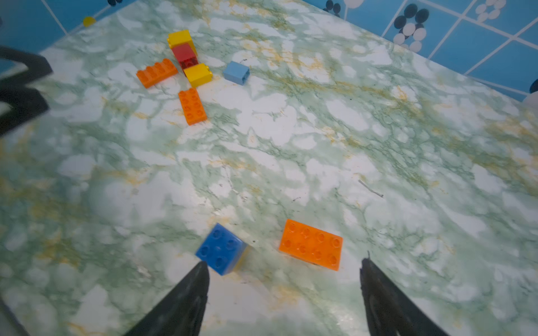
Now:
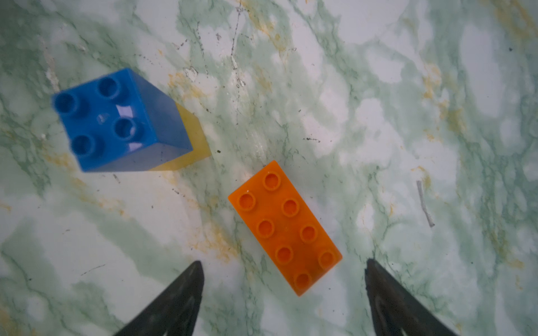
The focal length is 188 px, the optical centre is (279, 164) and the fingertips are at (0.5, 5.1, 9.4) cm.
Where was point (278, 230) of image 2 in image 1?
[308, 246]
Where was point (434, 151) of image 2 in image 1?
[354, 161]
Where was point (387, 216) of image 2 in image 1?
[358, 208]
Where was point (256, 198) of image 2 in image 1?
[290, 239]
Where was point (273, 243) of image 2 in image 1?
[309, 253]
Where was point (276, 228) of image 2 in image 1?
[306, 247]
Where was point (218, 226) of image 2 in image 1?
[279, 284]
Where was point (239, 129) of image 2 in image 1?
[257, 221]
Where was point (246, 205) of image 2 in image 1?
[288, 245]
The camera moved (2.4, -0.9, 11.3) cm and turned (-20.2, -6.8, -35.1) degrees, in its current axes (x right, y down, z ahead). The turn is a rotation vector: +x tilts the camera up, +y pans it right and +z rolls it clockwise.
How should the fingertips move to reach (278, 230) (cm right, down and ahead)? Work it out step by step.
Same point in image 1: (308, 246)
Lens distortion: small, but non-square pixels can throw off triangulation
Depth ≈ 10.2 cm
Right of the camera ≈ 0.0 cm
Down from the camera ≈ 3.3 cm
From the fingertips = (right, down, depth) − fingertips = (0.0, 3.3, 10.2) − (0.5, 5.1, 9.4) = (-0.5, -1.8, 0.8) cm
Between the fingers? maybe
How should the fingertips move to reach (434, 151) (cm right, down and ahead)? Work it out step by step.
Same point in image 1: (354, 161)
Lens distortion: small
With the camera's turn undone = (354, 161) rotated by (20.2, 6.8, 35.1) degrees = (390, 150)
Parallax in x = 390 − 434 = -44 px
Pixels from centre = 390 − 279 = 111 px
Depth = (focal length × move right − pixels from centre × move ahead) ÷ parallax = (188 × 2.4 − 111 × 11.3) ÷ (-44) = (451.2 − 1254.3) ÷ (-44) = -803.1 ÷ (-44) = 18.3 cm
Right of the camera = (x − centre x) × depth ÷ focal length = (434 − 279) × 18.3 ÷ 188 = 15.1 cm
Down from the camera = (y − centre y) × depth ÷ focal length = (151 − 164) × 18.3 ÷ 188 = -1.3 cm
From the fingertips = (right, down, depth) − fingertips = (15.1, -1.3, 18.3) − (0.5, 5.1, 9.4) = (14.6, -6.4, 8.9) cm
Between the fingers? no
